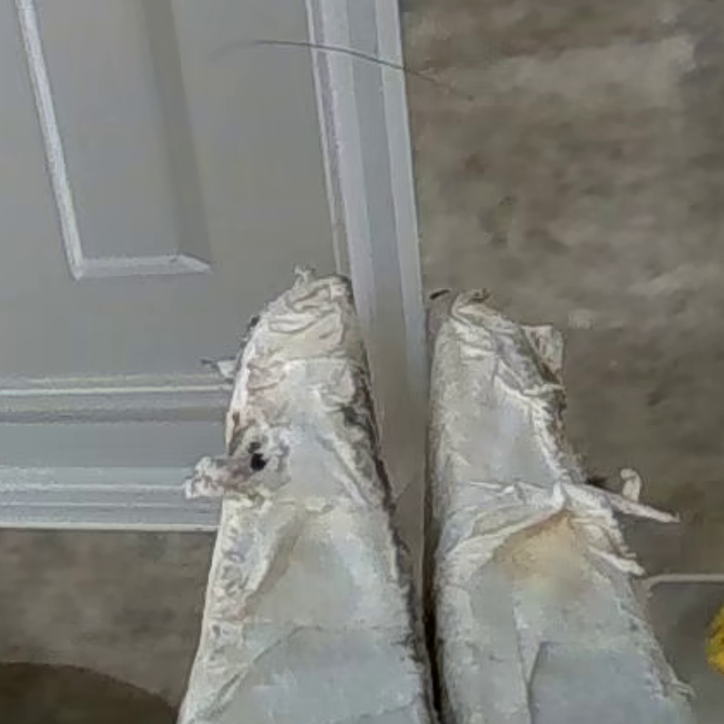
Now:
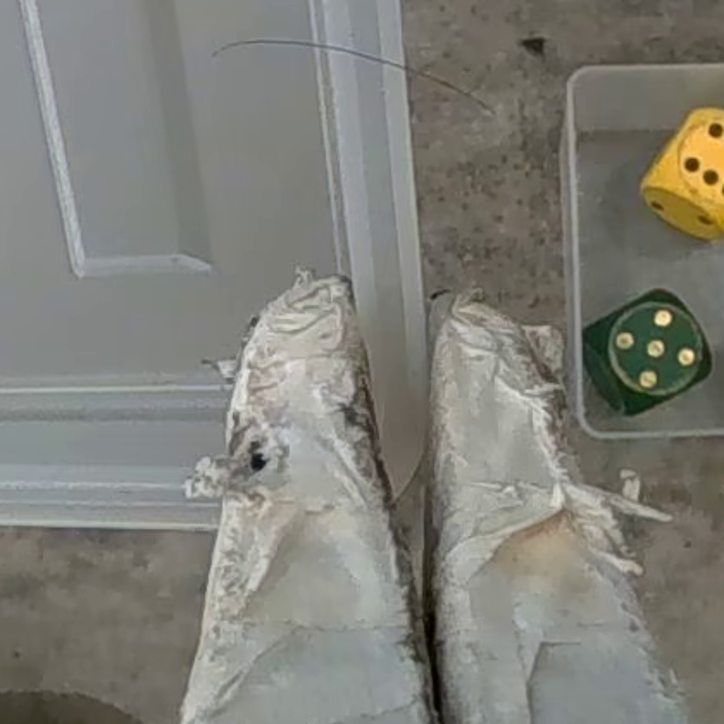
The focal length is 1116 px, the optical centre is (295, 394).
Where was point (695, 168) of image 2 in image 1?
out of view
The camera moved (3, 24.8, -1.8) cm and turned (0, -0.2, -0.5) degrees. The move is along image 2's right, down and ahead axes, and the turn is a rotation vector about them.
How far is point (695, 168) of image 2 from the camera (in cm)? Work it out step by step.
In image 1: out of view, so can't triangulate
Depth by eye: about 56.3 cm
